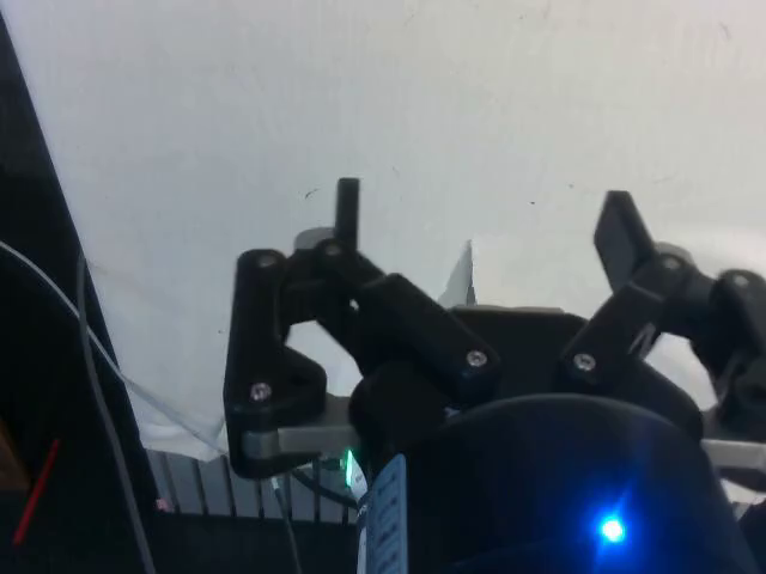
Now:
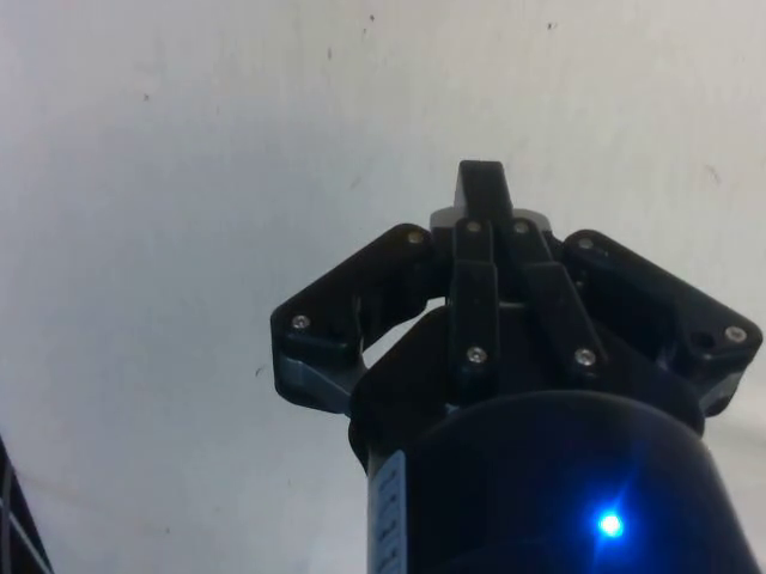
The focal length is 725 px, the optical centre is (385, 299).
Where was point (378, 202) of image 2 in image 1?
[430, 36]
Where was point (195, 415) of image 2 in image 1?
[253, 230]
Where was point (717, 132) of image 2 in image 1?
out of view
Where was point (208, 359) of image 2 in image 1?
[268, 179]
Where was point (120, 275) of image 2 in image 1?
[195, 96]
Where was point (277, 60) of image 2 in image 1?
out of view
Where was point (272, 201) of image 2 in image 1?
[335, 31]
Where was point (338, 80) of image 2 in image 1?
out of view
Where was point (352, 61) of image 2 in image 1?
out of view
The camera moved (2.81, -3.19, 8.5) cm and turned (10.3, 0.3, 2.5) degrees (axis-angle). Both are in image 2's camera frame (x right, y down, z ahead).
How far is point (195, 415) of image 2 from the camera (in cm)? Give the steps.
Match in image 1: (253, 230)
Lens distortion: small
Without the rotation = (253, 230) rotated by (-10.3, -0.3, -2.5) degrees = (249, 367)
Disparity in x = 249 - 195 = 54 px
Pixels from centre = 249 - 385 = -136 px
Depth = (focal length × move right - pixels from centre × move ahead) / disparity = (725 × 2.81 - (-136) × 8.5) / 54 = (2037.25 - (-1156)) / 54 = 3193.25 / 54 = 59.1 cm
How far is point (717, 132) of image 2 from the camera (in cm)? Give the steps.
Match in image 1: out of view, so can't triangulate
Estimated depth ≈ 44.5 cm
